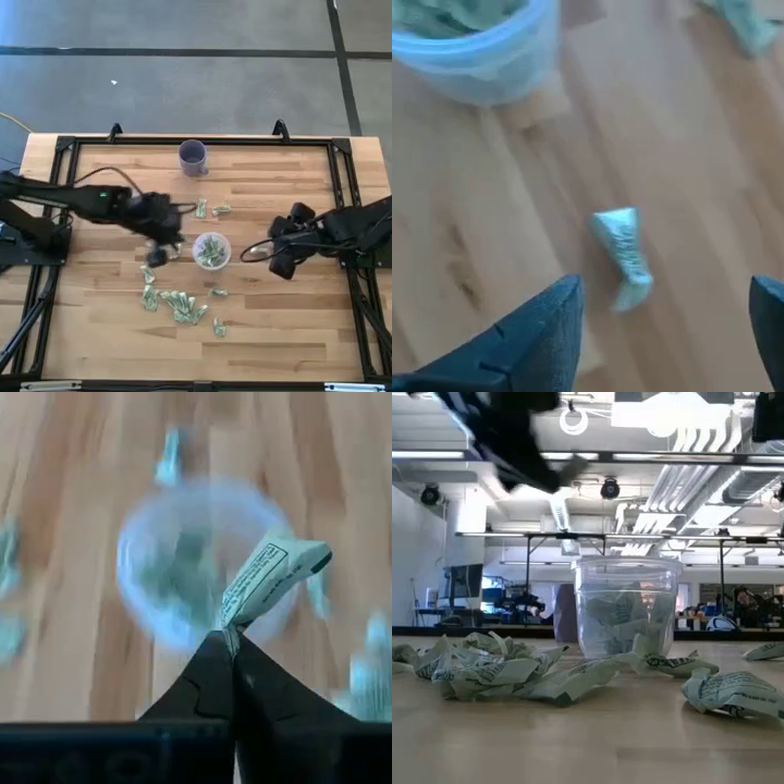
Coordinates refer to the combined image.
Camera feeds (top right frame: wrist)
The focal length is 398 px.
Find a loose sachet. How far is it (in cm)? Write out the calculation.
Position in the image: (623, 255)
Endpoints: (611, 209), (635, 304)
Apparent size = sqrt((635 - 611)**2 + (304 - 209)**2) = 98 px
Actual size ~ 5.7 cm
Distance = focal length * actual size / apparent size = 398 * 5.7 / 98 = 23.1 cm
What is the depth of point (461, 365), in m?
0.061
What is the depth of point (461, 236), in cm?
22.3
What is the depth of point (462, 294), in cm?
21.9
